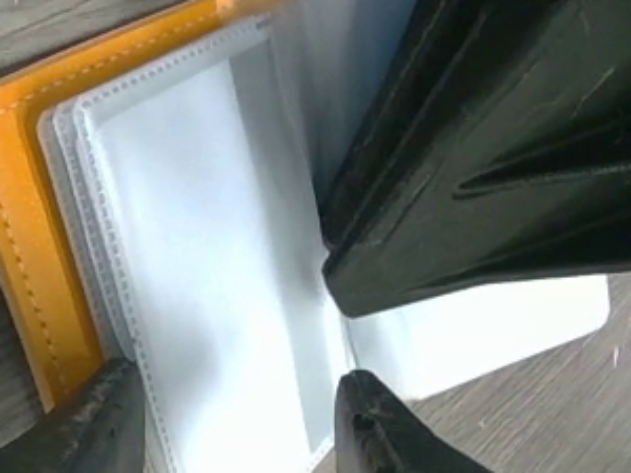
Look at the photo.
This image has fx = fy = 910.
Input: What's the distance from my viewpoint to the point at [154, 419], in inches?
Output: ~6.0 in
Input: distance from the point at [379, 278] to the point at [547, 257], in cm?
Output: ~3.1 cm
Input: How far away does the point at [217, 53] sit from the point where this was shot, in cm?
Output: ~15.5 cm
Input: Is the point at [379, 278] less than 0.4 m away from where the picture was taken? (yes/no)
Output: yes
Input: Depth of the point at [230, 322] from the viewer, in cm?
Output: ~16.3 cm
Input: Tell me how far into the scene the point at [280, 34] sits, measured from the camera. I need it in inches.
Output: ~6.5 in
